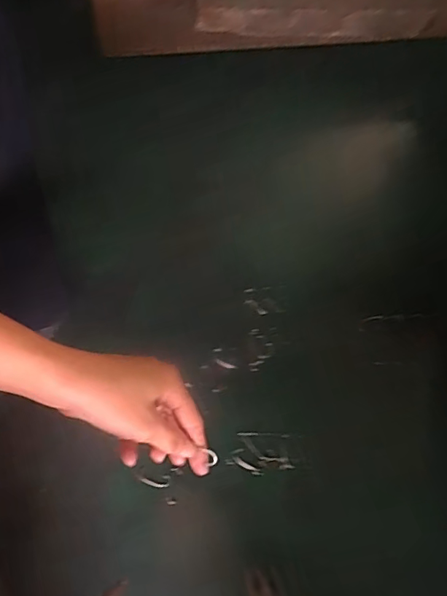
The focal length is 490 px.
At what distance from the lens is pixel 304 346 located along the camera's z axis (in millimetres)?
672

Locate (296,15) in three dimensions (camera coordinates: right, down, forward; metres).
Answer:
(0.097, -0.405, 0.774)

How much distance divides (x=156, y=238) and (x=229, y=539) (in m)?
0.40

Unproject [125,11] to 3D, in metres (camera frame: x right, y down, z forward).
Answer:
(-0.157, -0.430, 0.766)

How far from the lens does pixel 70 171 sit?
652 millimetres

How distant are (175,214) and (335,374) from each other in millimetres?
306

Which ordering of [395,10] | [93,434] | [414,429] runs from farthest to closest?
1. [395,10]
2. [414,429]
3. [93,434]

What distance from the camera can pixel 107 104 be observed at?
71.5 cm

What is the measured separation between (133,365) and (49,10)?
67.9 cm

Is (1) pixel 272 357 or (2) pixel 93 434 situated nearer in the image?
(2) pixel 93 434

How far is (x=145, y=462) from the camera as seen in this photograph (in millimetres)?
583

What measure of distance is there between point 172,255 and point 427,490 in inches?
17.24

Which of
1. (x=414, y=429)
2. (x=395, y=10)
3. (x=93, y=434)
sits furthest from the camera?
(x=395, y=10)

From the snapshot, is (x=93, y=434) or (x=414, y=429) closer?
(x=93, y=434)

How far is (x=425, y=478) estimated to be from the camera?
0.64 meters

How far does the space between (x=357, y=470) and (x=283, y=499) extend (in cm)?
10.1

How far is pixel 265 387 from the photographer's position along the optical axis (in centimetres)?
64.5

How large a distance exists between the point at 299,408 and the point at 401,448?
0.434ft

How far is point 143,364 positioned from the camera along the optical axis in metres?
0.32

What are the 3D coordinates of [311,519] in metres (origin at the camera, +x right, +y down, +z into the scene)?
(0.105, 0.282, 0.614)

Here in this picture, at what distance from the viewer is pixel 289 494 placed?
61.6 centimetres

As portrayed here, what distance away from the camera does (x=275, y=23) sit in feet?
2.55

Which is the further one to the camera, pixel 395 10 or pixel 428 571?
pixel 395 10
